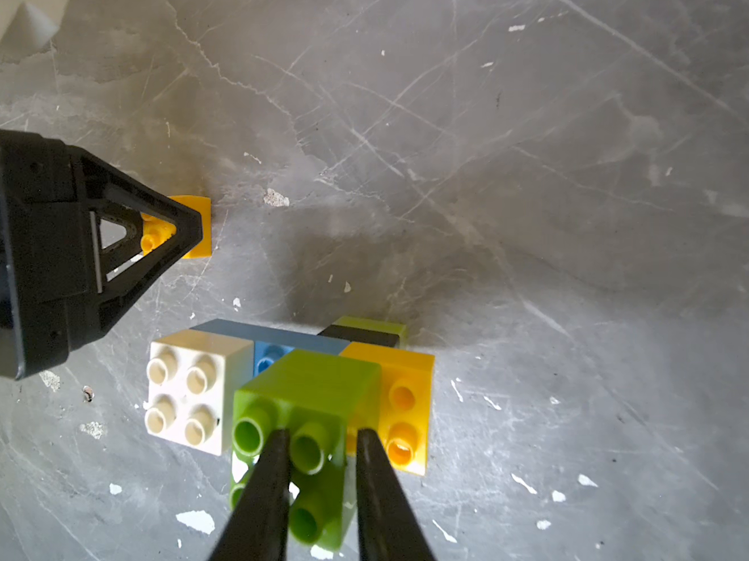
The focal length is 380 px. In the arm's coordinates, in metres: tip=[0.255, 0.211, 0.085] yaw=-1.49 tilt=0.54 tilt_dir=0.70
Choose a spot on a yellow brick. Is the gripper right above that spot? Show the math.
Yellow brick: pixel (405, 402)
Going straight down, the gripper lands at: (321, 448)
Gap right in the picture ≈ 0.017 m
Gap up in the picture ≈ 0.004 m
Picture right, in the arm's axes = (cos(yaw), sin(yaw)) = (cos(-1.49), sin(-1.49)) = (0.081, -0.997)
Picture up, in the arm's axes = (-sin(yaw), cos(yaw)) = (0.997, 0.081)
Move = gap right × picture right + gap up × picture up = 0.017 × (0.081, -0.997) + 0.004 × (0.997, 0.081) = (0.005, -0.017) m
Target = tip + move = (0.255, 0.211) + (0.005, -0.017) = (0.260, 0.194) m
Distance to move = √(0.005² + (-0.017)²) = 0.018 m
Lined up (within 0.02 m)? 0.018 < 0.02, so yes
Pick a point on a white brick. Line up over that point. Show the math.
White brick: pixel (193, 396)
Going straight down, the gripper lands at: (321, 448)
Gap right in the picture ≈ -0.048 m
Gap up in the picture ≈ 0.000 m
Picture right, in the arm's axes = (cos(yaw), sin(yaw)) = (cos(-1.49), sin(-1.49)) = (0.081, -0.997)
Picture up, in the arm's axes = (-sin(yaw), cos(yaw)) = (0.997, 0.081)
Move = gap right × picture right + gap up × picture up = -0.048 × (0.081, -0.997) + 0.000 × (0.997, 0.081) = (-0.004, 0.048) m
Target = tip + move = (0.255, 0.211) + (-0.004, 0.048) = (0.251, 0.259) m
Distance to move = √((-0.004)² + 0.048²) = 0.048 m
Lined up to begin with (within 0.02 m)? 0.048 ≥ 0.02, so no
